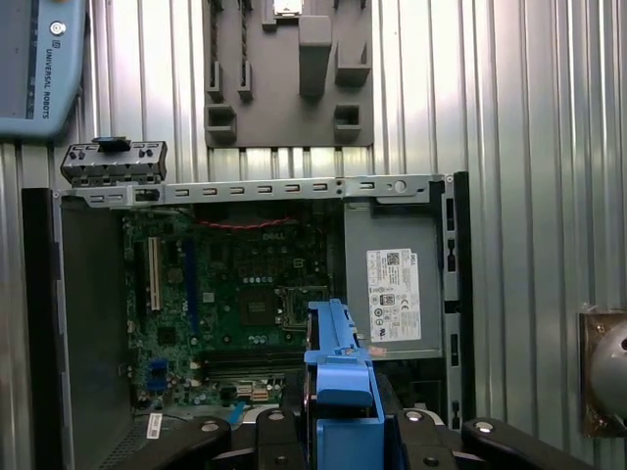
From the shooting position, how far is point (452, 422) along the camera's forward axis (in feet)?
1.051

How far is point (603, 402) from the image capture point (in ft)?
1.549

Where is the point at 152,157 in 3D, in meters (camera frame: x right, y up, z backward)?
(-0.146, 0.075, -0.350)

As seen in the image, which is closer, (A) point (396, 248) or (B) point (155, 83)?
(A) point (396, 248)

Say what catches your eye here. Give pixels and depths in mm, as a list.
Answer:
- motherboard [245,284]: 467 mm
- white sticker [392,294]: 328 mm

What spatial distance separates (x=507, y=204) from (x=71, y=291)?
0.490m

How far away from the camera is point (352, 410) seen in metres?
0.121

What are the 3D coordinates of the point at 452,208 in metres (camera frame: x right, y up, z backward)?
(0.114, 0.026, -0.319)

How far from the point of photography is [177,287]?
46.5 centimetres

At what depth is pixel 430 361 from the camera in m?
0.336

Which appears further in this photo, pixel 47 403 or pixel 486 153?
pixel 486 153

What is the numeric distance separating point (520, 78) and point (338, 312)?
443mm

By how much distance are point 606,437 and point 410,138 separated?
453mm

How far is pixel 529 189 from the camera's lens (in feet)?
1.611

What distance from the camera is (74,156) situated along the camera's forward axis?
0.349 m

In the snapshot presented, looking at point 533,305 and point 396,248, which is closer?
point 396,248

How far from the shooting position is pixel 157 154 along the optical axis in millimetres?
352

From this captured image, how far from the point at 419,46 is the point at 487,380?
1.425 ft
